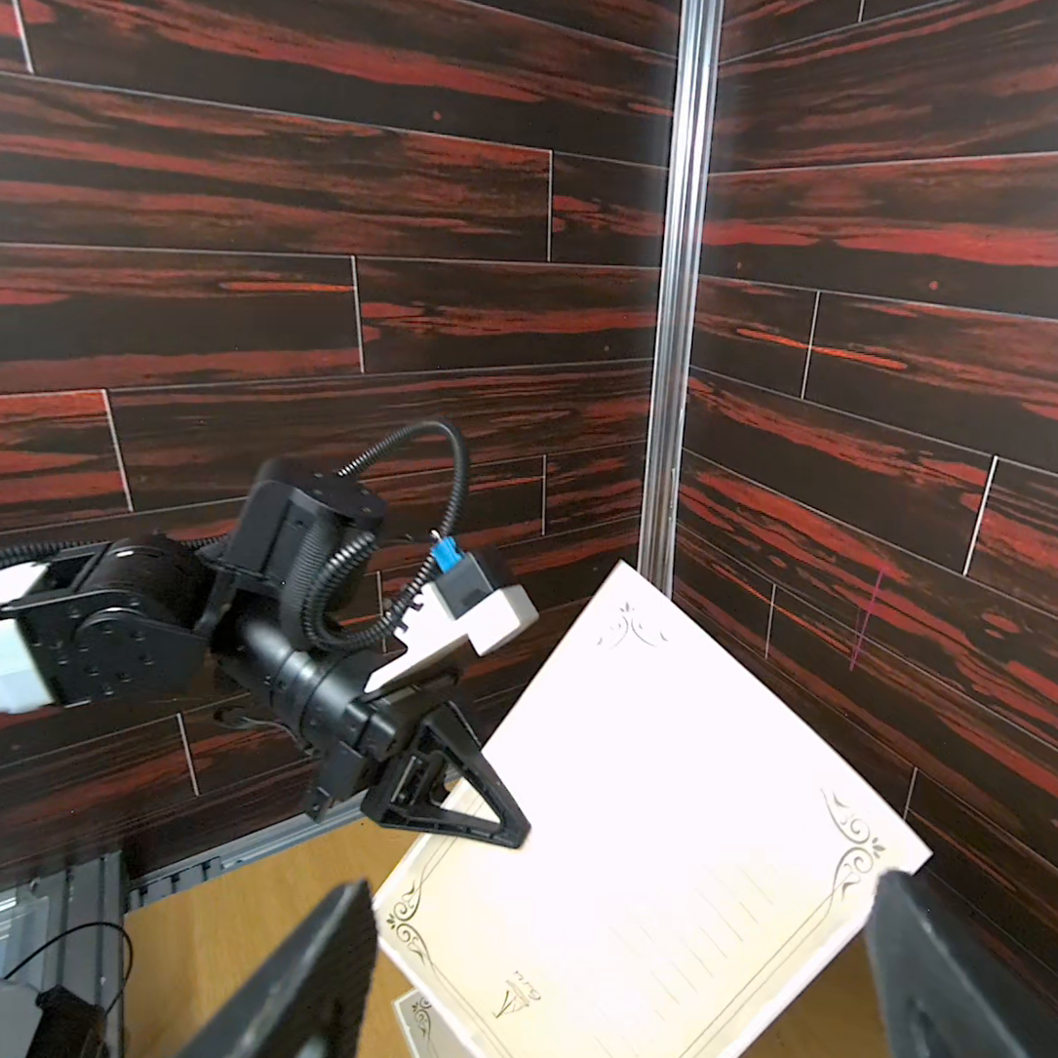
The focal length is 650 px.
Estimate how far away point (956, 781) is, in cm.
67.0
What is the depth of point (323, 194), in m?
0.628
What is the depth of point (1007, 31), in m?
0.516
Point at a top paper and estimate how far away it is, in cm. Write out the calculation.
Pixel: (604, 952)
Edges: (464, 1041), (780, 703)
Size in the image = √((780 − 464)² + (1041 − 703)²) = 463 px
Real size ≈ 25.1 cm
Depth = focal length × real size / size in the image = 650 × 25.1 / 463 = 35.2 cm
